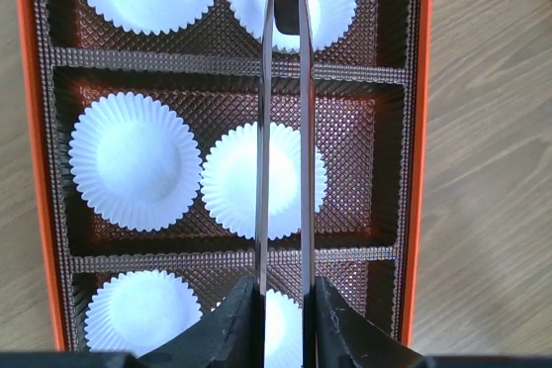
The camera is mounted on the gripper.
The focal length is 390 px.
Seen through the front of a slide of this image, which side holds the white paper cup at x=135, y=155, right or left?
left
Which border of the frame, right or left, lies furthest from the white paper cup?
right
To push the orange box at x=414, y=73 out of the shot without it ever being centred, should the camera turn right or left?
left
